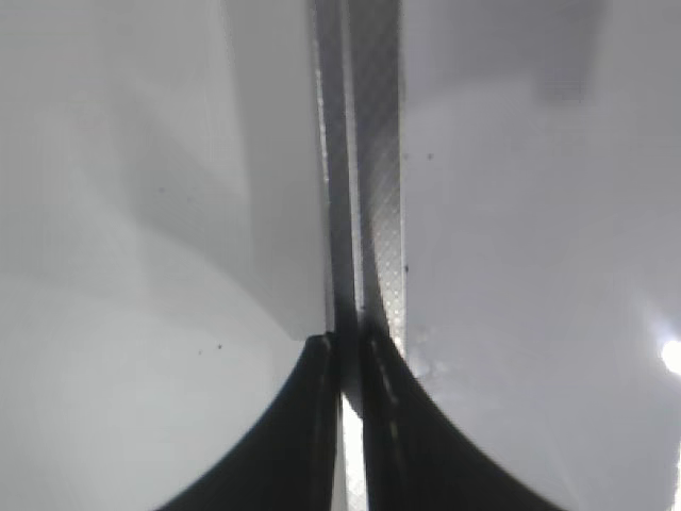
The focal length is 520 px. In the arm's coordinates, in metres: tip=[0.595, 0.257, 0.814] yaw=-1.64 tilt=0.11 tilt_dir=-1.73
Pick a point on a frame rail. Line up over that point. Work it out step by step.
Frame rail: at (372, 171)
Where the gripper would land: (348, 373)
Gap right in the image: about 0.005 m
Gap up in the image: about 0.049 m
Image right, in the arm's axes = (cos(yaw), sin(yaw)) = (cos(-1.64), sin(-1.64)) = (-0.069, -0.998)
Image up, in the arm's axes = (-sin(yaw), cos(yaw)) = (0.998, -0.069)
Move = gap right * image right + gap up * image up = 0.005 * (-0.069, -0.998) + 0.049 * (0.998, -0.069) = (0.049, -0.008) m
Goal = tip + move = (0.595, 0.257) + (0.049, -0.008) = (0.644, 0.249) m
Length of the move = sqrt(0.049^2 + (-0.008)^2) = 0.050 m
Lined up already (within 0.02 m)? 0.050 >= 0.02, so no
